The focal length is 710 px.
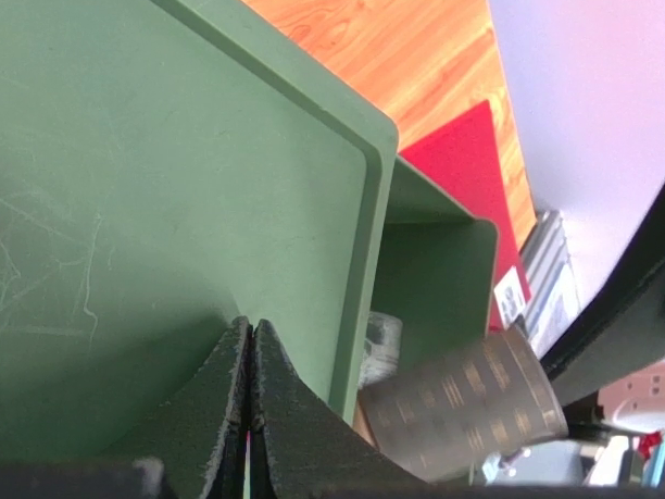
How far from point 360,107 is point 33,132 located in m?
0.093

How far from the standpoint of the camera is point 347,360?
0.183m

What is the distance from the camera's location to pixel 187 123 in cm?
14.6

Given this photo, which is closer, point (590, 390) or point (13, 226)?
point (13, 226)

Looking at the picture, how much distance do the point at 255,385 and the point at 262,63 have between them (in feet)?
0.263

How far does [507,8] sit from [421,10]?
0.182 metres

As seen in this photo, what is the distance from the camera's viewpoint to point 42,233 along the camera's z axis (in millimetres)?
119

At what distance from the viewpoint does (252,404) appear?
0.337ft

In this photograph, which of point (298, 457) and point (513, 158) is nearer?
point (298, 457)

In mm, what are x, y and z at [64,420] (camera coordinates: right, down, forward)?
(-49, 31, 123)

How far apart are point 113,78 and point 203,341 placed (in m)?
0.059

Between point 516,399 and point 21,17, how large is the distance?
0.504 ft

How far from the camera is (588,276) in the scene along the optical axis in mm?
1024

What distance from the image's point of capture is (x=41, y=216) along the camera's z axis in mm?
118

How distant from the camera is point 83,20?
0.123 m

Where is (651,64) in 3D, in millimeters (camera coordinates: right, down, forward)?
(340, -200, 803)

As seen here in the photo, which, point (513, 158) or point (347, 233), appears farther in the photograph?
point (513, 158)

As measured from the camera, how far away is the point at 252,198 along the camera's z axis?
6.40 inches

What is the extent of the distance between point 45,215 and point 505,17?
790 millimetres

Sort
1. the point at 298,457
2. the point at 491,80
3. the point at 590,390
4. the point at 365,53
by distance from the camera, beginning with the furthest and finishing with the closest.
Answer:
1. the point at 491,80
2. the point at 365,53
3. the point at 590,390
4. the point at 298,457

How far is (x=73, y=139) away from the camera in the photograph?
12.3 centimetres

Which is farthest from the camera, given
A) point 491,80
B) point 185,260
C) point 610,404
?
point 491,80

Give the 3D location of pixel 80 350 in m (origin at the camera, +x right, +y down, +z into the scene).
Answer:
(-0.047, 0.019, 0.126)
